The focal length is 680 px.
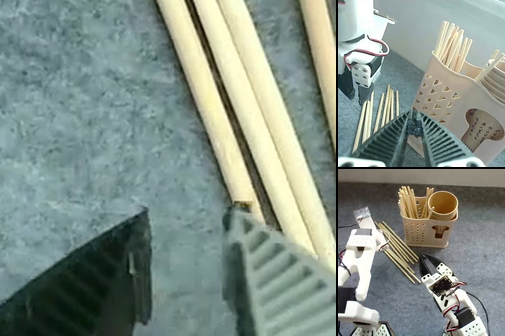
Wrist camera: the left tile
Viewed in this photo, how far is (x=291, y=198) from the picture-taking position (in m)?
0.16

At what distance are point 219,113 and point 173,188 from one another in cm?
2.1

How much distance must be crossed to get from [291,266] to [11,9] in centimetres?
8.4

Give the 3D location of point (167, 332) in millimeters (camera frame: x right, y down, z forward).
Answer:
(0, 40, 169)

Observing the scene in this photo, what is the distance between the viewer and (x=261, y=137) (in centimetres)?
15.5

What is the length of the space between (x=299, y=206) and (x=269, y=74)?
33 mm

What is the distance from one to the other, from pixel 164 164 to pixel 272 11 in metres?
0.04

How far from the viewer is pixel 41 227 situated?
16.0 cm

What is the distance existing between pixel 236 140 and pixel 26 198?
0.05 m

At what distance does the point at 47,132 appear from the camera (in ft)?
0.51

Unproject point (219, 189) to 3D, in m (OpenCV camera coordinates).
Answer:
(0.012, 0.005, 0.161)

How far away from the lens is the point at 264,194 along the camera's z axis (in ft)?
0.53

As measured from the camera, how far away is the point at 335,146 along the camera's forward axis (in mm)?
159

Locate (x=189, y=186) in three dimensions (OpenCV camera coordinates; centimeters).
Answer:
(0.5, 0.4, 16.0)

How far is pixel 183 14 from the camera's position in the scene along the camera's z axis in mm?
147

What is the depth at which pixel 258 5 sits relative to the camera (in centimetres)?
15.1

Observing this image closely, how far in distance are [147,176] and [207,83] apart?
26 mm

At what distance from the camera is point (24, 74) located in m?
0.15
